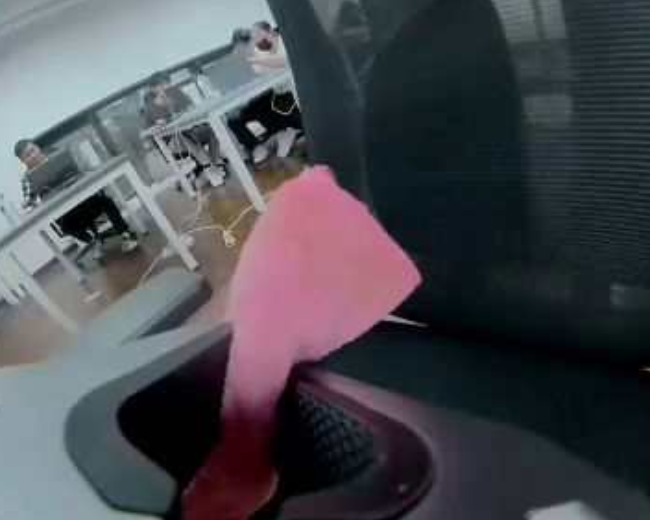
In this image, the depth of the cloth at (311, 266) is roughly 10.8cm.
Of point (300, 50) and point (56, 181), the lower depth value goes to point (300, 50).
Weighing point (196, 209) against point (403, 244) for camera distance, the nearer is point (403, 244).
For point (421, 131) versus point (486, 120), the deeper object is point (421, 131).
The estimated depth of point (72, 284) from the camera is 171.6cm.
The cloth at (311, 266) and point (486, 120) sit about 16.7cm from each other.
